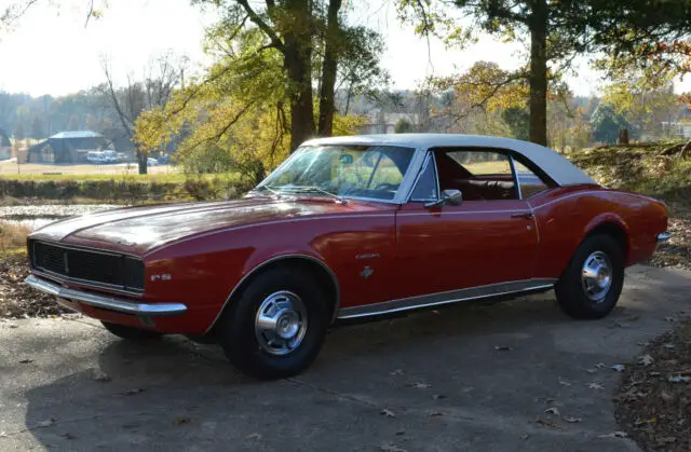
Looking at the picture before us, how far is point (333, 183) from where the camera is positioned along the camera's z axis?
20.3ft

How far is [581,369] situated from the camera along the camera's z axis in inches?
220

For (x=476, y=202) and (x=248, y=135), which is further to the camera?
(x=248, y=135)

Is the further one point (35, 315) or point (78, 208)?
point (78, 208)

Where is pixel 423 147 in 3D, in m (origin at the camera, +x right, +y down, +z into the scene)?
(0.61, -0.61, 6.18)

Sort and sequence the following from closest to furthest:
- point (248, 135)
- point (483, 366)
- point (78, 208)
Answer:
point (483, 366) → point (248, 135) → point (78, 208)

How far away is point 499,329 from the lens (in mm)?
6836

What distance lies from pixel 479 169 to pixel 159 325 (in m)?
3.60

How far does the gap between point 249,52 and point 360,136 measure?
53.7 feet

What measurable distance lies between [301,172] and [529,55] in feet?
39.0

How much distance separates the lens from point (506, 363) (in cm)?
578

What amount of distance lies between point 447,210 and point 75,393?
9.68 ft

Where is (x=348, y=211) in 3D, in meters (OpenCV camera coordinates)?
(0.02, -0.10, 5.56)

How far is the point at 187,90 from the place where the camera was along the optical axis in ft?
79.5

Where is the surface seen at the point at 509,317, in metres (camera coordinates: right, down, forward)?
(1.50, 0.84, 7.31)

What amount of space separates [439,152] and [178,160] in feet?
73.3

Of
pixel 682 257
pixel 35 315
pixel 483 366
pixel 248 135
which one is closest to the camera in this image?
pixel 483 366

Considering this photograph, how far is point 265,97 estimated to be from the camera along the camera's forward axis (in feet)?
69.2

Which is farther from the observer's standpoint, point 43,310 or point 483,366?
point 43,310

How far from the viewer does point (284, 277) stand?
5.11 meters

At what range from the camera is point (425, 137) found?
6414mm

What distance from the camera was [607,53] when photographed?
1475 centimetres

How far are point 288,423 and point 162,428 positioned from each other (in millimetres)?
691
